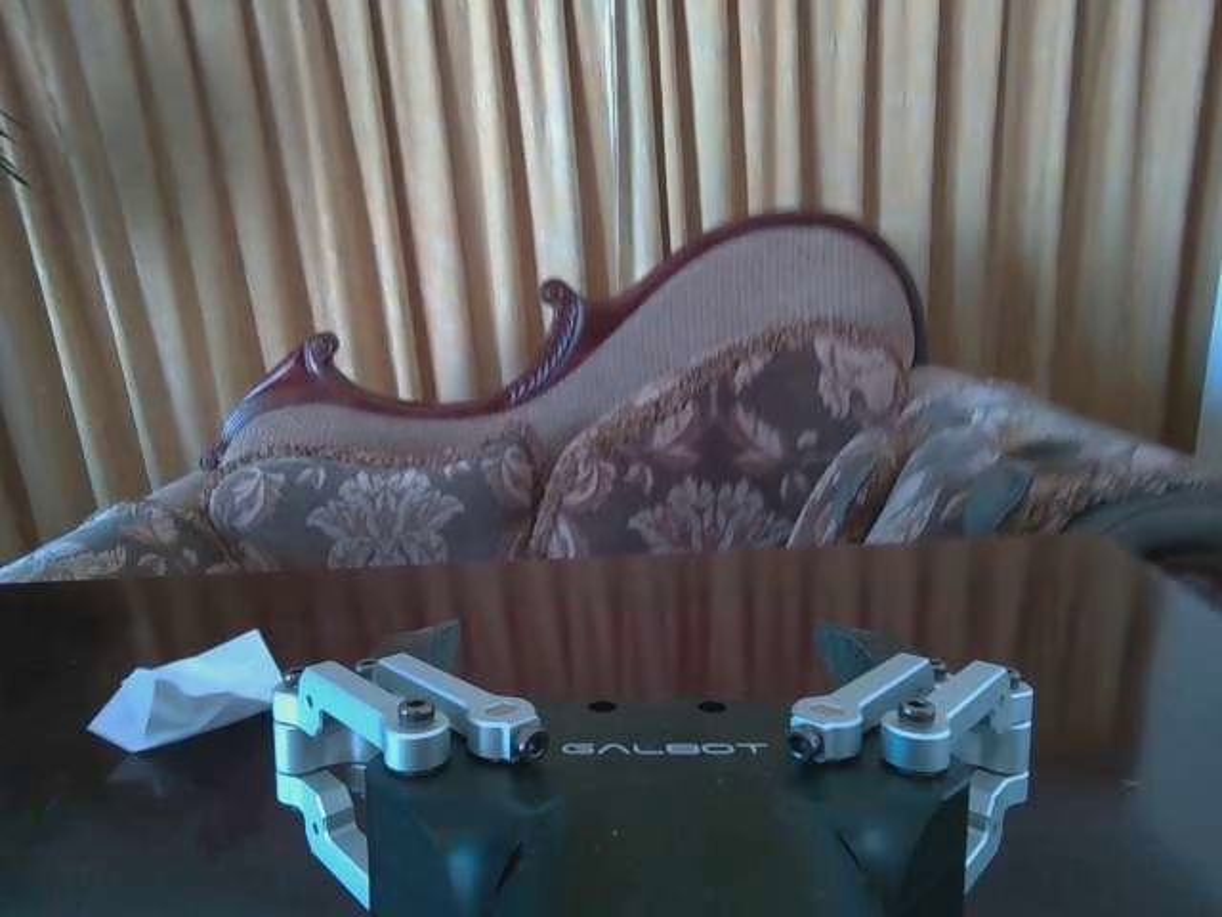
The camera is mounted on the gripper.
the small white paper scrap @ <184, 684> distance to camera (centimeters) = 38.2
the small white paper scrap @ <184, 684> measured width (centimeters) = 3.9
